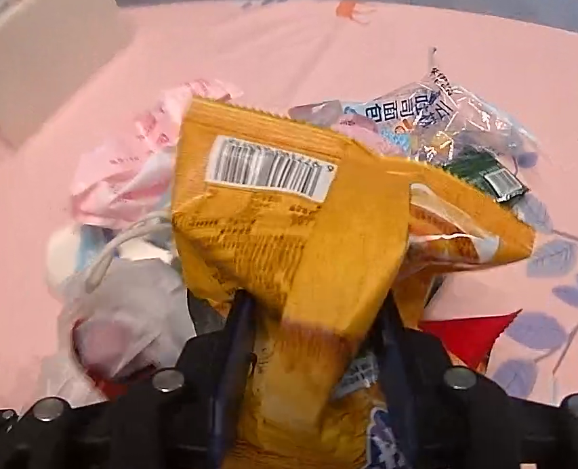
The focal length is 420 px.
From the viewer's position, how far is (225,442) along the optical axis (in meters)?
0.075

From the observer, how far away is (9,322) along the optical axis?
25.5 centimetres

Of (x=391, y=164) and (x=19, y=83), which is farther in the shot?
(x=19, y=83)

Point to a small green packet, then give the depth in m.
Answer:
(489,173), 0.238 m

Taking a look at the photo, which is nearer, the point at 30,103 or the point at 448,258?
the point at 448,258

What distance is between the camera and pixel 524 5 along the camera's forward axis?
110.2 cm

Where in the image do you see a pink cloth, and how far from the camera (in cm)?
[337, 54], 35.8 cm

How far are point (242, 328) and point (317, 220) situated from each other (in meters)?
0.033

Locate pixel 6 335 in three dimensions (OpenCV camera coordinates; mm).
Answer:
(-207, 78, 249)

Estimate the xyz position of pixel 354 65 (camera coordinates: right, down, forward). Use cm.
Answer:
(5.8, -15.0, 34.8)

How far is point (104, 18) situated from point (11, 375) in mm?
360

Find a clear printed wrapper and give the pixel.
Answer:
[430,114]

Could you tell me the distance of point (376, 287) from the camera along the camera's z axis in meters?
0.094

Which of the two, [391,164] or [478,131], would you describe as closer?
[391,164]

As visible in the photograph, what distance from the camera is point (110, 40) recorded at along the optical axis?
0.398 m

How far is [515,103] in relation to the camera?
0.304 meters

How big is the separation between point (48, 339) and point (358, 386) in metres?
0.233

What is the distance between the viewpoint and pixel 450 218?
0.358 feet

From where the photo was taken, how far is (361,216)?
0.104 meters

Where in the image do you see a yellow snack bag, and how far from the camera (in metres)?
(295, 217), 0.108 metres
